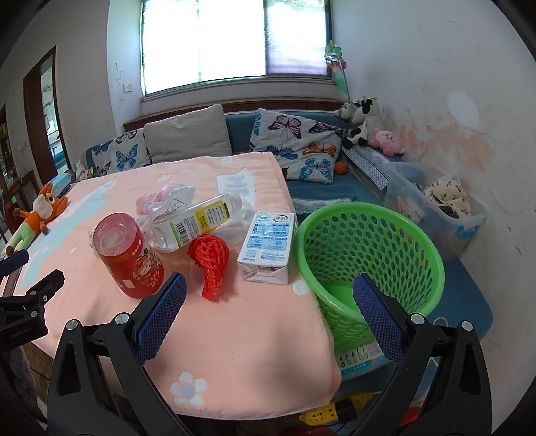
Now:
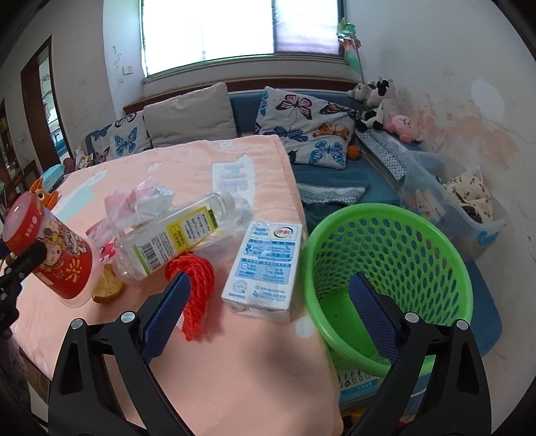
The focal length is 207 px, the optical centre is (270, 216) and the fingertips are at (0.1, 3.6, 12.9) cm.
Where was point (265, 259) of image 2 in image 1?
[268, 236]
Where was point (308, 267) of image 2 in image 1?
[300, 246]
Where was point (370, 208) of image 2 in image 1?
[350, 205]
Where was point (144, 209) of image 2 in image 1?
[176, 197]
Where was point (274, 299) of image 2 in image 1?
[277, 260]
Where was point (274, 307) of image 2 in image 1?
[277, 265]
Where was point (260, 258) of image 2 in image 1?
[264, 235]
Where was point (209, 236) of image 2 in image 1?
[224, 224]
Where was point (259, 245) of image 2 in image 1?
[263, 227]
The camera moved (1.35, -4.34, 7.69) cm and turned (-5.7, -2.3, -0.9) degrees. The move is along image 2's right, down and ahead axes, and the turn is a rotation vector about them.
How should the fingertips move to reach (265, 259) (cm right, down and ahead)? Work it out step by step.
Same point in image 1: (268, 236)
Lens distortion: small
Without the rotation = (268, 236) rotated by (5.7, 2.3, 0.9) degrees = (276, 215)
Disparity in y = 215 − 259 = -44 px
Pixels from centre = 215 − 216 = -1 px
Depth = (focal length × move down − pixels from centre × move ahead) / disparity = (207 × (-4.34) − (-1) × 7.69) / (-44) = (-898.38 − (-7.69)) / (-44) = -890.69 / (-44) = 20.2 cm
Right of the camera = (x − centre x) × depth / focal length = (265 − 270) × 20.2 / 207 = -0.5 cm
Down from the camera = (y − centre y) × depth / focal length = (259 − 216) × 20.2 / 207 = 4.2 cm
Offset = (right, down, depth) − fingertips = (-0.5, 4.2, 20.2) − (0.1, 3.6, 12.9) = (-0.6, 0.6, 7.3) cm
If I closed now, would that point be between the fingertips? no
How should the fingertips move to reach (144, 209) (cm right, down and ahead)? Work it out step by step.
Same point in image 1: (176, 197)
Lens distortion: too large to triangulate
Estimated depth ≈ 18.2 cm
Right of the camera ≈ -12.8 cm
Down from the camera ≈ -0.7 cm
Offset = (right, down, depth) − fingertips = (-12.8, -0.7, 18.2) − (0.1, 3.6, 12.9) = (-12.9, -4.3, 5.3) cm
If I closed now, would that point be between the fingertips? no
